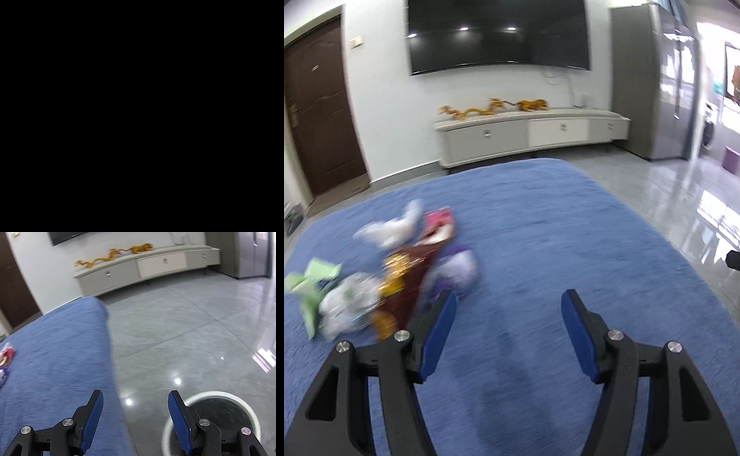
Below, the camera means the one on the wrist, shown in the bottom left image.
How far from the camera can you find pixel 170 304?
1224mm

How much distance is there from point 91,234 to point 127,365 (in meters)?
1.474

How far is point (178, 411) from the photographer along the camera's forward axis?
8.6cm

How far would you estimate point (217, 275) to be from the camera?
1.644 meters

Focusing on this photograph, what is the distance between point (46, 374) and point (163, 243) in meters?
1.937

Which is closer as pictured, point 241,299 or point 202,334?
point 202,334

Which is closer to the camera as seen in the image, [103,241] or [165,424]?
[165,424]

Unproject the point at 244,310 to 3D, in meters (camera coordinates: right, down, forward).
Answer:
(0.891, -0.297, 0.988)

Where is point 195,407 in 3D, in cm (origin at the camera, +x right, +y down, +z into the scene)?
(15.2, 16.6, 34.6)

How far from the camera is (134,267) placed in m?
1.402

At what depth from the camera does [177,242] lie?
1566mm

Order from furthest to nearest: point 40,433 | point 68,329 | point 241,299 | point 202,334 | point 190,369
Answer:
point 241,299, point 202,334, point 190,369, point 68,329, point 40,433

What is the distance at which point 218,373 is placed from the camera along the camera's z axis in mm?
652

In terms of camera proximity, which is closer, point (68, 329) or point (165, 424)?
point (68, 329)

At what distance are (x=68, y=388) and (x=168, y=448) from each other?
245 mm

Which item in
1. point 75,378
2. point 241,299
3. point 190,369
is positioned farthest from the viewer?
point 241,299

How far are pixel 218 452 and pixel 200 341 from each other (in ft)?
2.822

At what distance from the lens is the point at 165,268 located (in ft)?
4.920

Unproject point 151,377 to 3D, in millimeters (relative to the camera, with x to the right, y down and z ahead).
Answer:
(69, 168, 724)

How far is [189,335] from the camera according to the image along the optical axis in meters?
0.895

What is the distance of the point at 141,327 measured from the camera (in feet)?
3.455

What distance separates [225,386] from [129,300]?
1167 mm

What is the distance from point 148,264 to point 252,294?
1.175 meters
